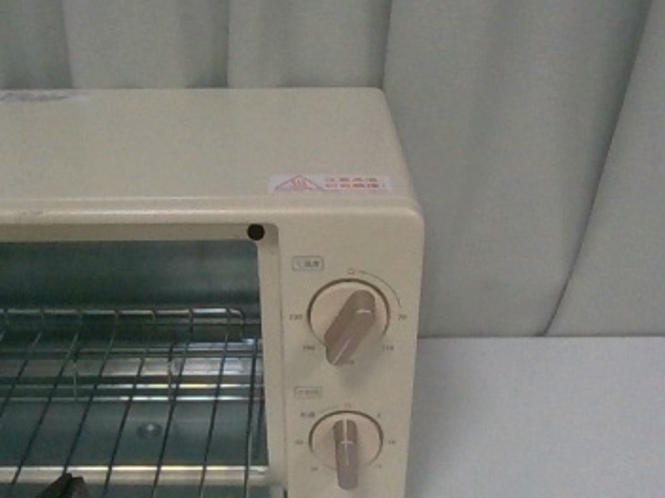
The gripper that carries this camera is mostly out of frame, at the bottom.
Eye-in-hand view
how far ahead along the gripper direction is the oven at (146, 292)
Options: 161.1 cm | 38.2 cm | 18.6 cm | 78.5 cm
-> 38.2 cm
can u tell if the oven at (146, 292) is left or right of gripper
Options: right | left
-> left
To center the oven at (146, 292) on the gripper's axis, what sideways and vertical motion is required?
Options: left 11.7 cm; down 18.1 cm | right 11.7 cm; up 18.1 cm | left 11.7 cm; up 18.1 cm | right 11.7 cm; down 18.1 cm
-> left 11.7 cm; down 18.1 cm
